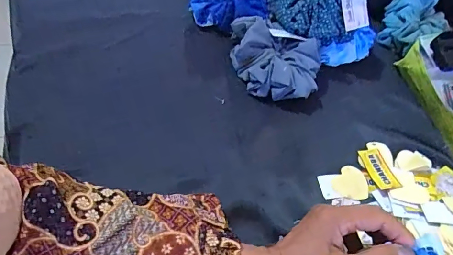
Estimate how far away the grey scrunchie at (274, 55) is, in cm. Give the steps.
Endpoints: (230, 59), (321, 59)
Physical size ≈ 11.5 cm
Size in pixels = 321 − 230 = 91 px
Focal length ≈ 380 px
Distance from the camera = focal length × physical size ÷ size in pixels = 380 × 11.5 ÷ 91 = 48.0 cm
